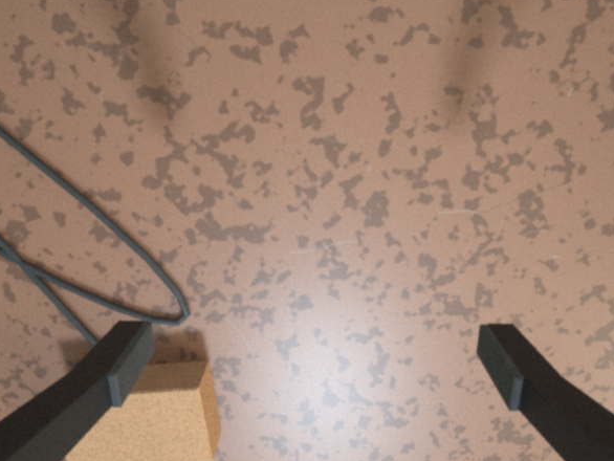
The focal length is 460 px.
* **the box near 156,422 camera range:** 21 centimetres
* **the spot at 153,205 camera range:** 21 centimetres
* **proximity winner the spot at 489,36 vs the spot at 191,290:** the spot at 489,36
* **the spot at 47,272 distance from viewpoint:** 21 centimetres
